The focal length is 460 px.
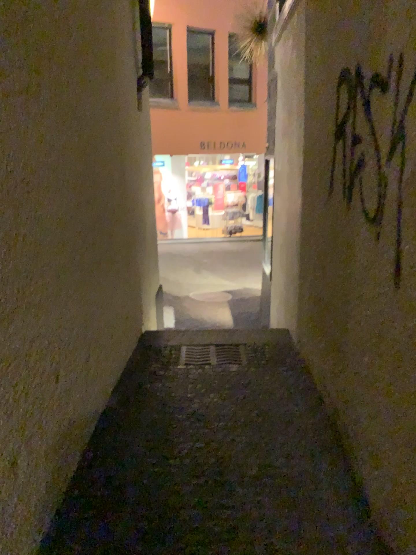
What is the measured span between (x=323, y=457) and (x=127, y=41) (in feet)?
10.2

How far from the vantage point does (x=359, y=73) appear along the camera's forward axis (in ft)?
5.98

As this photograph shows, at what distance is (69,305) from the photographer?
7.15 feet

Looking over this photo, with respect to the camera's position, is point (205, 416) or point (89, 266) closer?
point (89, 266)

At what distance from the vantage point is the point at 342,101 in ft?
6.87

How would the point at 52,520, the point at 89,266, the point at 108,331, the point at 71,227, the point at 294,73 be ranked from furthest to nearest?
1. the point at 294,73
2. the point at 108,331
3. the point at 89,266
4. the point at 71,227
5. the point at 52,520

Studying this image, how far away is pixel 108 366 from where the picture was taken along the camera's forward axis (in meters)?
2.90

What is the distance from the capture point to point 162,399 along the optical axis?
291 cm

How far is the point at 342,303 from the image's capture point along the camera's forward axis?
86.8 inches

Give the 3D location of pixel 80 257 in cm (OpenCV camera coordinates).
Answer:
(-65, -7, 236)

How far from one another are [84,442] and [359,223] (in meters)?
1.71

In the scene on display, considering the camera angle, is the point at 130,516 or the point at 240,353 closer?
the point at 130,516

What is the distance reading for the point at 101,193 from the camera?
2795 mm

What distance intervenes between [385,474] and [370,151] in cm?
116

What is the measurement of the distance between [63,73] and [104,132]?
0.75 m

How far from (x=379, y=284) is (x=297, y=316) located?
215cm

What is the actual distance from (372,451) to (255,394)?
1.24 m

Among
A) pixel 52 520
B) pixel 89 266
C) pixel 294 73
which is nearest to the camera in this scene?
pixel 52 520

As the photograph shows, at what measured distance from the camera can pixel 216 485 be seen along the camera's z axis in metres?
2.09

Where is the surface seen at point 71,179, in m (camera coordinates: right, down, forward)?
(-0.65, -0.44, 2.22)

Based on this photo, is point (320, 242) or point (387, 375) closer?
point (387, 375)

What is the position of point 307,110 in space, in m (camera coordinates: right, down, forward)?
(0.62, -0.99, 2.84)

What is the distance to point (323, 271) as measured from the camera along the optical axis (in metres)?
2.62
